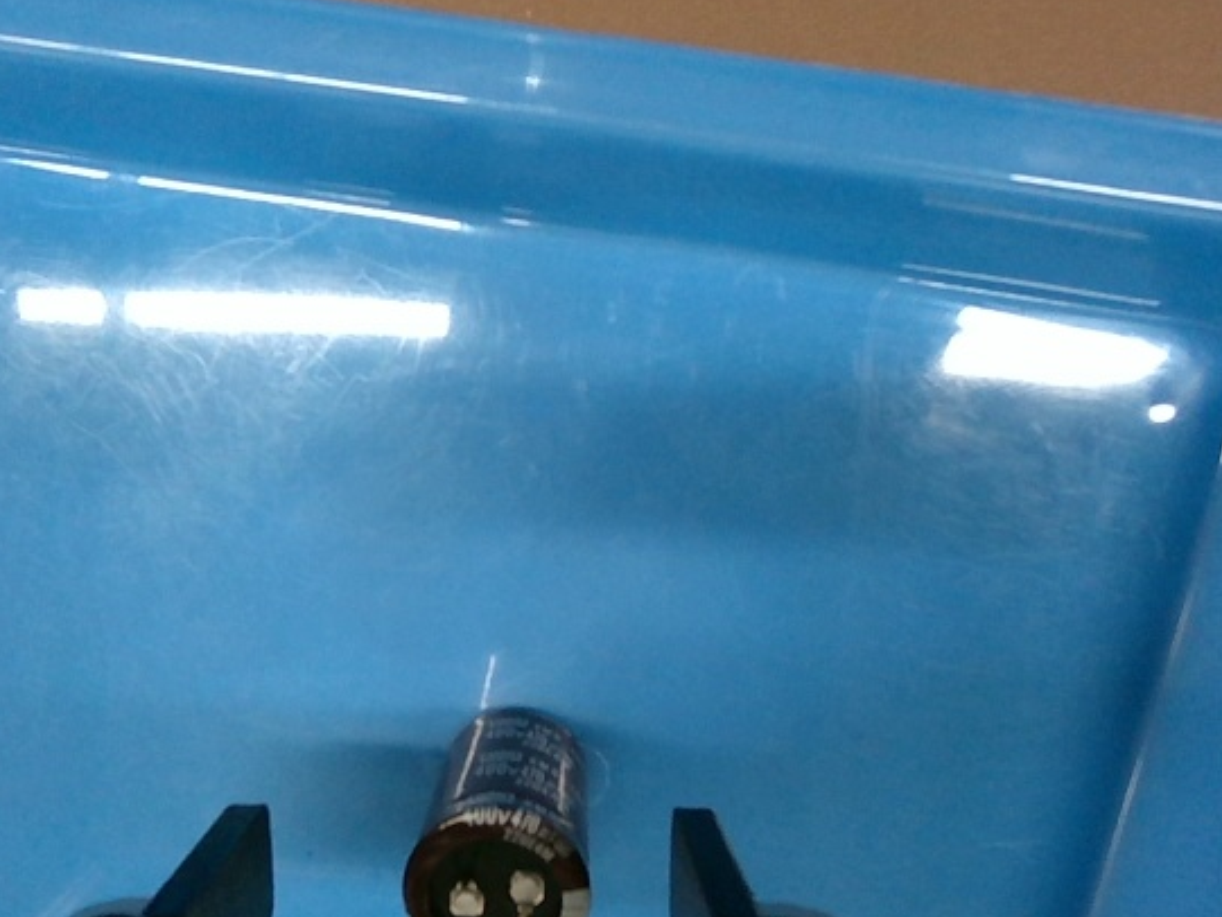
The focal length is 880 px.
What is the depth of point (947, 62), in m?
0.159
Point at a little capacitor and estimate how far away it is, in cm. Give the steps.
Pixel: (498, 843)
Edge pixels: (435, 815), (588, 875)
Size in pixels = sqrt((588 - 435)**2 + (875 - 815)**2) = 164 px
True size ~ 2.6 cm
Distance = focal length * true size / size in pixels = 880 * 2.6 / 164 = 14.0 cm
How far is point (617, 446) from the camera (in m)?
0.173
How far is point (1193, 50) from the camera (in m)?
0.157
